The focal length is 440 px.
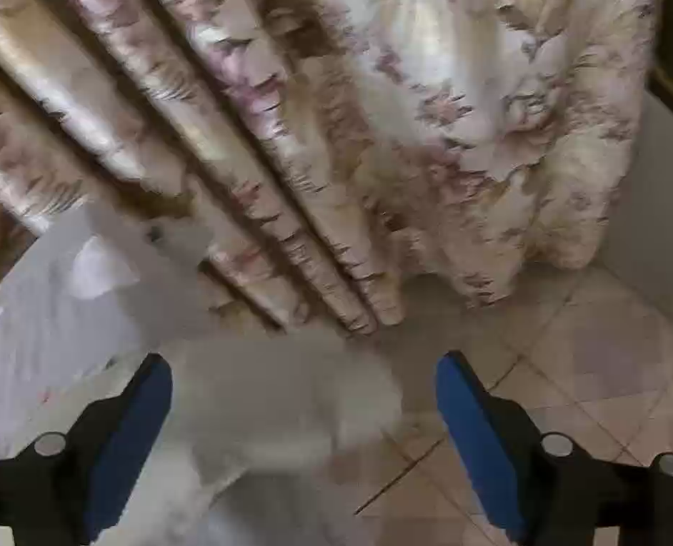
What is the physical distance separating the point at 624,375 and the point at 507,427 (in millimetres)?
830

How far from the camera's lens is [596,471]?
0.227ft

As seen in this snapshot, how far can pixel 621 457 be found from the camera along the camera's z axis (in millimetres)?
639

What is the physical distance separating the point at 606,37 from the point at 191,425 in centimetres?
50.7

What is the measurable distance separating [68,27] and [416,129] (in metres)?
0.35

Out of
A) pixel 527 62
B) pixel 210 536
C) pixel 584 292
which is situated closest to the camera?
pixel 210 536

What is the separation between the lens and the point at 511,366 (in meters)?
0.79

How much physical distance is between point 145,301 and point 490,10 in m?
0.36

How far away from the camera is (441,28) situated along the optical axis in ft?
1.04

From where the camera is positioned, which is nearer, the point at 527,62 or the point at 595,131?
the point at 527,62

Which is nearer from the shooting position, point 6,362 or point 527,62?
point 6,362

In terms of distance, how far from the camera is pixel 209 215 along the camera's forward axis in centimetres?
41.7

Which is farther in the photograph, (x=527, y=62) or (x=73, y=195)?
(x=527, y=62)

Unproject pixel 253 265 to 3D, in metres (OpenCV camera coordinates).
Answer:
(-0.098, -0.008, 0.512)

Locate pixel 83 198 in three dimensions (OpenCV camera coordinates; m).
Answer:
(-0.200, -0.057, 0.303)

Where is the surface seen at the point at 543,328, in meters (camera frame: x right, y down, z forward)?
(0.411, 0.115, 0.801)

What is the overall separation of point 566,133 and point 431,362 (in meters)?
0.51

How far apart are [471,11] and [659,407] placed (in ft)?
2.56

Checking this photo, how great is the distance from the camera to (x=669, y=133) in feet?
1.51

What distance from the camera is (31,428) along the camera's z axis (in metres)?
0.21

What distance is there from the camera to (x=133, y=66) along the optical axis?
282 millimetres

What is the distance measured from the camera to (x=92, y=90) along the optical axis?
269mm

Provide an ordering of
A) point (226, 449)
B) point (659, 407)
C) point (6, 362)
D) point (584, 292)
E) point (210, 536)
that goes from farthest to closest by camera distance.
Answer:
1. point (584, 292)
2. point (659, 407)
3. point (6, 362)
4. point (226, 449)
5. point (210, 536)
